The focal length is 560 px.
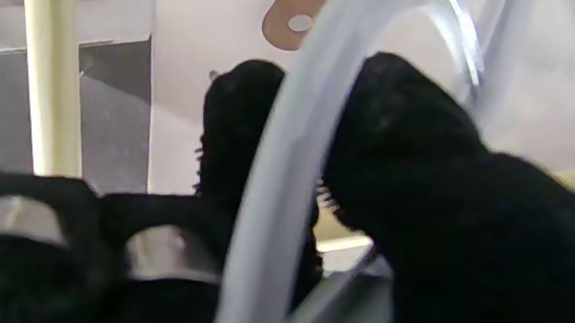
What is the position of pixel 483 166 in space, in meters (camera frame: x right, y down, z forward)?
(0.024, 0.001, 0.080)

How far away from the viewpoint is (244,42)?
17.19 inches

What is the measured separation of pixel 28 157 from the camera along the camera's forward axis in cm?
38.2

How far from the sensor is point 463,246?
73 millimetres

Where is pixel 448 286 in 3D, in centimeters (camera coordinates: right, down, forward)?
(1.8, 1.5, 7.3)

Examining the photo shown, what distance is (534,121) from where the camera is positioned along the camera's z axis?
61.4 cm

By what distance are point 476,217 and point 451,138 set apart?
1.4 cm

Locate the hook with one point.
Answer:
(317, 112)

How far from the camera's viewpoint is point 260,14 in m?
0.436

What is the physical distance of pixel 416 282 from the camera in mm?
76

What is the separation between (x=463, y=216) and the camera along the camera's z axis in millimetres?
75

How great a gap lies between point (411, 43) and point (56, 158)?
39.7 cm

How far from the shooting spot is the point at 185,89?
1.399ft
